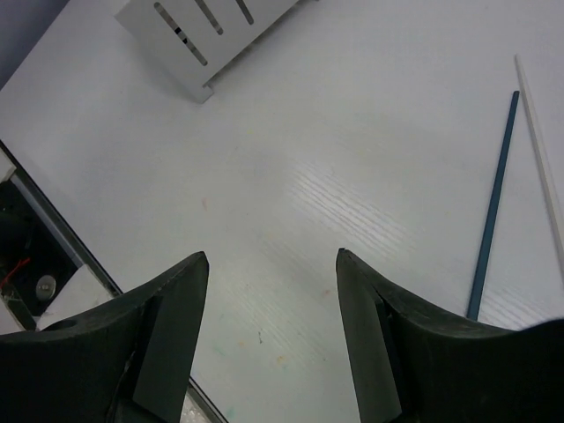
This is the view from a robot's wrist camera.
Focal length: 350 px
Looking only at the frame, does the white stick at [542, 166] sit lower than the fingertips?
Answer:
No
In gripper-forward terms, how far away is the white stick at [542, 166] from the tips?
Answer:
108 millimetres
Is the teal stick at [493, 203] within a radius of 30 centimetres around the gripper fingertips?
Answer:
Yes
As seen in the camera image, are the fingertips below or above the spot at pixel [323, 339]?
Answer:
Above
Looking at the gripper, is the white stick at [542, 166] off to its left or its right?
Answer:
Right
